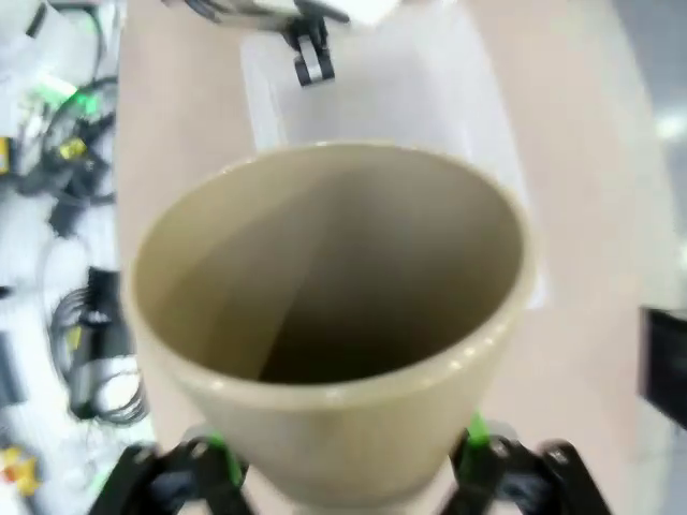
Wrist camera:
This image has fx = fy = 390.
The spot at column 664, row 273 and the spot at column 108, row 223: which one is nearer to the camera? Format: JSON
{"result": "spot at column 664, row 273"}

Checking: how far is the spot at column 57, row 53 from my camera right now in cm? A rough figure will do. Format: JSON
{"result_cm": 42}

Is it the case that the spot at column 225, row 34 lies farther from the camera than the spot at column 94, row 407? Format: JSON
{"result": false}

Estimate the real-world distance between the spot at column 664, row 273 and the spot at column 337, row 79. [cm] A rough figure will do. Format: JSON
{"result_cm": 45}

